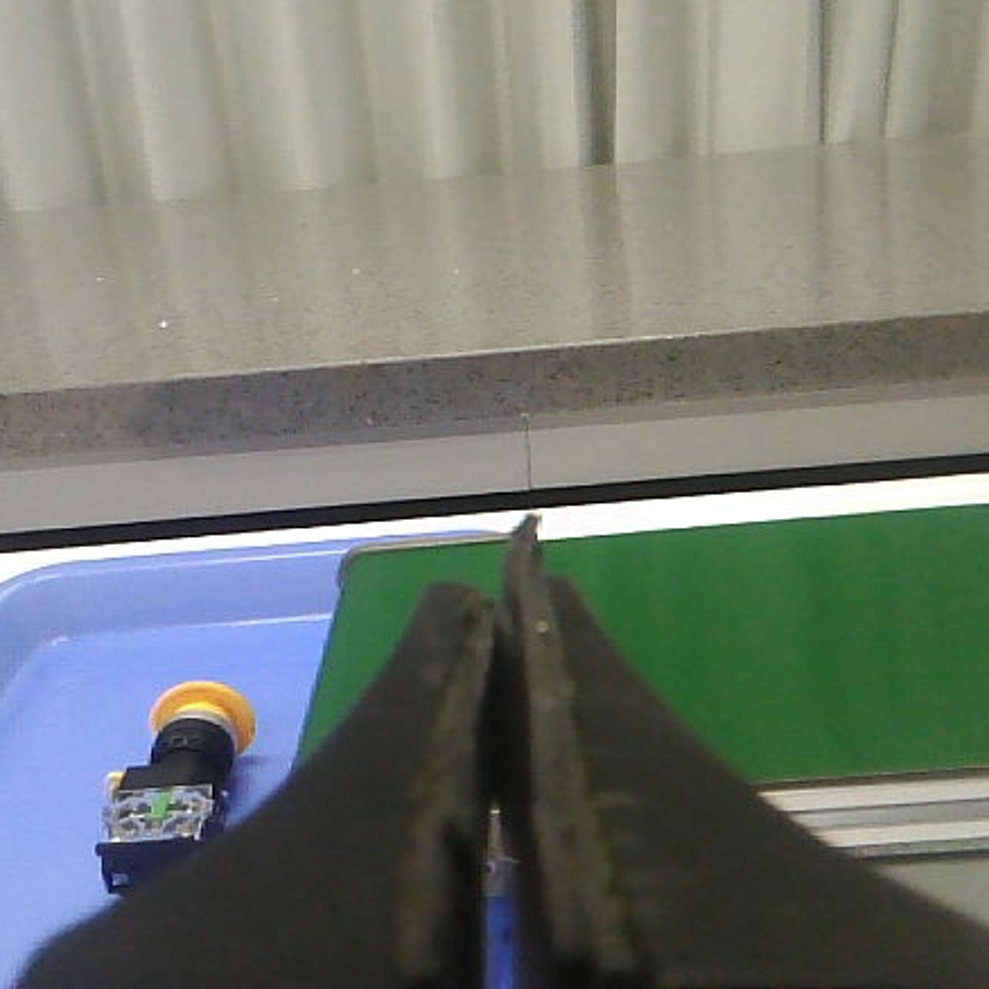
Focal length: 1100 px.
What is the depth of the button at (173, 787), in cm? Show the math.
Physical size ≈ 8.1 cm
Opposite edges: (109, 888), (236, 691)
Size in pixels = √((236 - 109)² + (888 - 691)²) = 234 px
Distance from the camera = focal length × physical size / size in pixels = 1100 × 8.1 / 234 = 38.1 cm
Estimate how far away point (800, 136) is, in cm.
114.3
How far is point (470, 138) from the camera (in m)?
1.136
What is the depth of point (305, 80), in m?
1.108
